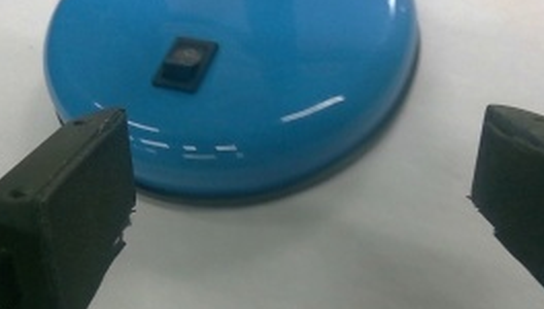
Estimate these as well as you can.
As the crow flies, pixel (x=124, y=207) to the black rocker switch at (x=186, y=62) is 0.067 metres.
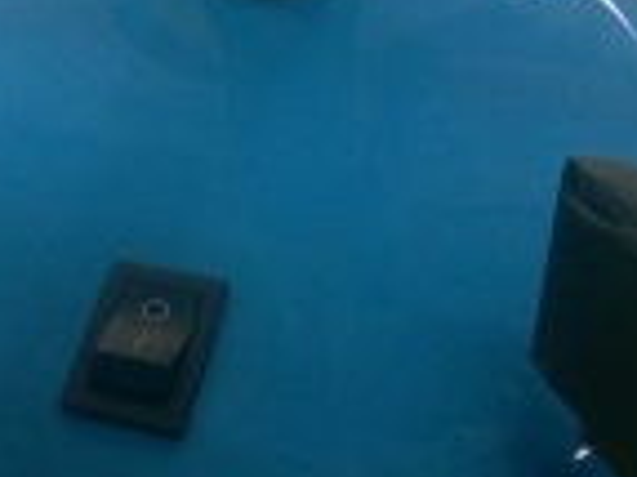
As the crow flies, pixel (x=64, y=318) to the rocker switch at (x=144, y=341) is 0.011 metres.
